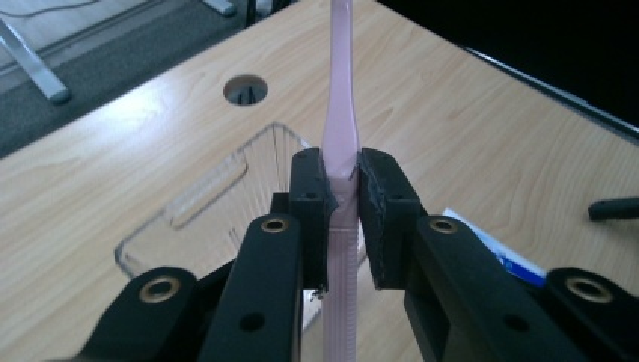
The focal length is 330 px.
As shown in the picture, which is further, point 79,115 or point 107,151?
point 79,115

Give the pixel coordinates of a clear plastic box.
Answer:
[219,199]

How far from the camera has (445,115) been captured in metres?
0.359

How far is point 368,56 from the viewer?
0.402 metres

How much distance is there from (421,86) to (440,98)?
0.088ft

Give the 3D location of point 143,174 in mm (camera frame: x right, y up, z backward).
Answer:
(-164, 7, -304)

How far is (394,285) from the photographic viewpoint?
86mm

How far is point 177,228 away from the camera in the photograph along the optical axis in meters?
0.179

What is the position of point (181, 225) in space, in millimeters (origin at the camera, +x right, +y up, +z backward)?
(-76, -24, -180)

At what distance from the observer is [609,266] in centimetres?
28.1

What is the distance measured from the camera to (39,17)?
52.11 inches

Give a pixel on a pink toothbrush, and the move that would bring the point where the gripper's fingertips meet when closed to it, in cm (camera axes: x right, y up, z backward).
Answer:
[339, 136], offset (-0.3, 1.7, 0.4)

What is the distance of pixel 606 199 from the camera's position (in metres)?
0.286

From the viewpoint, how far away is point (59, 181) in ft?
0.969

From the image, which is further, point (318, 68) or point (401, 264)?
point (318, 68)

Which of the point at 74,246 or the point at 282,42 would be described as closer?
the point at 74,246

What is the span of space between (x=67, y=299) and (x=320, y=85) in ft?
1.001

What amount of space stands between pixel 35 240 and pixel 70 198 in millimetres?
41

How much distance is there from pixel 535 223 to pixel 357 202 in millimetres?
268
